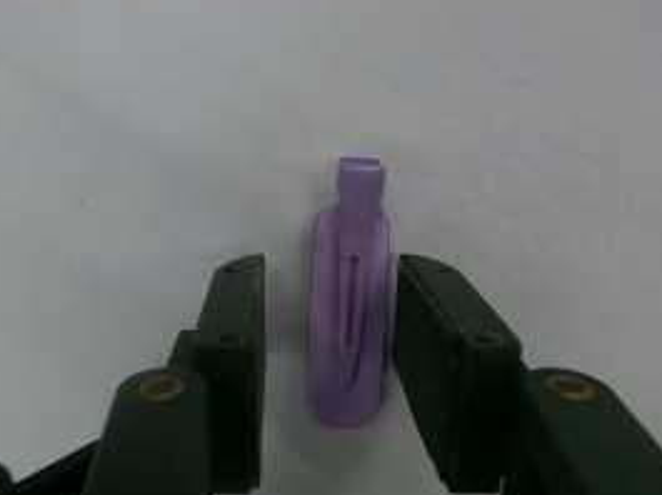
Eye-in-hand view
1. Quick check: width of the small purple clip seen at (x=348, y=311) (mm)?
about 13 mm
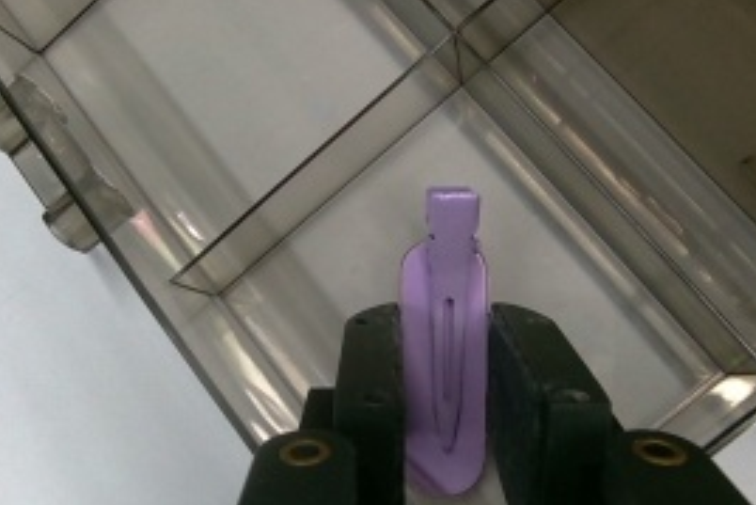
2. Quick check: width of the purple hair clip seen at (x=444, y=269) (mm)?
about 12 mm
